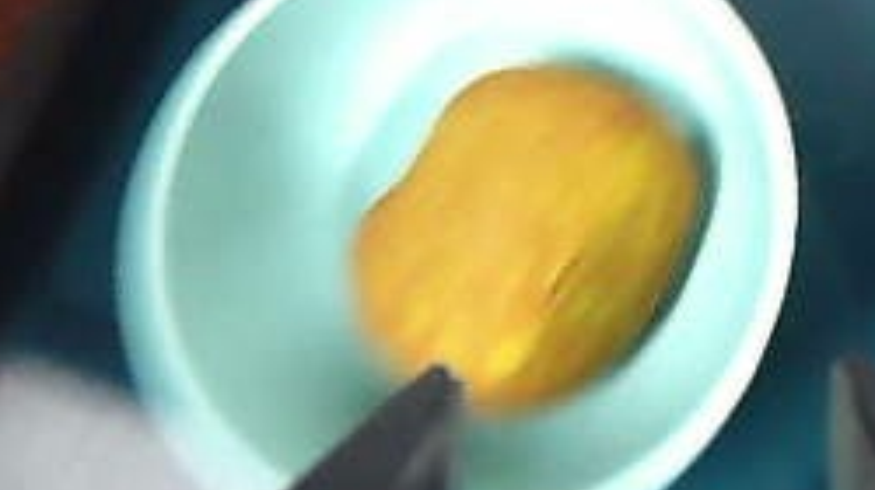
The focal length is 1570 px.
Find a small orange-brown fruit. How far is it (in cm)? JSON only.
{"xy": [530, 232], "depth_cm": 28.3}
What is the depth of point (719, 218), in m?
0.301
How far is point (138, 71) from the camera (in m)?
0.362
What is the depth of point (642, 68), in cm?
31.0
